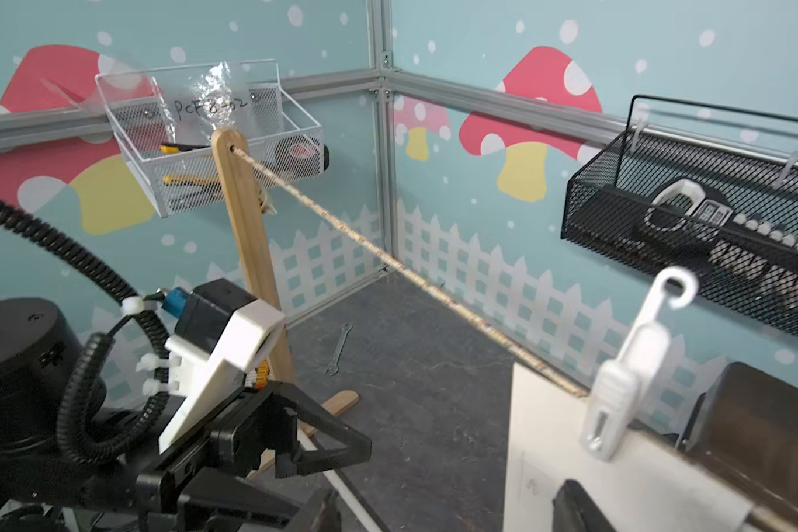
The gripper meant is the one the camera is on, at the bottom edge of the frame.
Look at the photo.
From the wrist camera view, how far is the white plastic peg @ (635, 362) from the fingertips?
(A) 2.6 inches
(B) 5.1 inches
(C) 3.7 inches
(C) 3.7 inches
